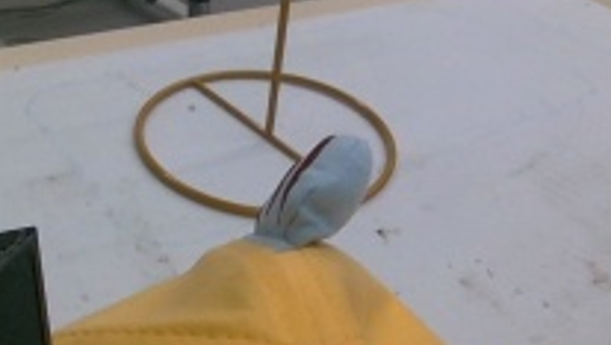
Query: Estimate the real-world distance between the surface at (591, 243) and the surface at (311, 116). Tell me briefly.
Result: That's roughly 18.7 centimetres.
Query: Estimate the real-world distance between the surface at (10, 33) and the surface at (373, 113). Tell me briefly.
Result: That's roughly 168.5 centimetres.
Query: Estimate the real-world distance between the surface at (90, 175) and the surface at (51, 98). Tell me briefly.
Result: That's roughly 8.6 centimetres.
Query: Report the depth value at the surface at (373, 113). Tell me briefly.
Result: Depth: 43.4 centimetres.
